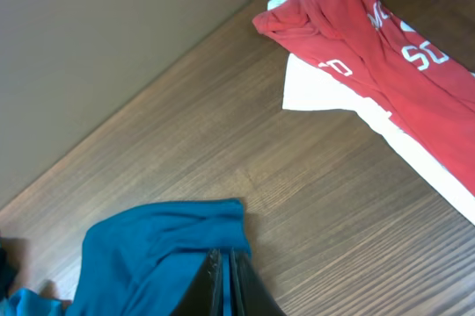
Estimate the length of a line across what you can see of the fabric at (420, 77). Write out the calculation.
Physical size ≈ 14.0 cm
Endpoints: (389, 117), (441, 52)
Size in pixels = sqrt((441 - 389)^2 + (117 - 52)^2) = 83 px
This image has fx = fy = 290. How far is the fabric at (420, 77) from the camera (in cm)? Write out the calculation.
Distance = focal length * physical size / size in pixels = 290 * 14.0 / 83 = 48.9 cm
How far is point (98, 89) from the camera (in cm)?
57.3
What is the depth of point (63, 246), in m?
0.605
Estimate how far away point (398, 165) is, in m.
0.450
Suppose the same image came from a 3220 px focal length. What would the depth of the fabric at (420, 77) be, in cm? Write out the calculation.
Distance = focal length * physical size / size in pixels = 3220 * 14.0 / 83 = 543.1 cm
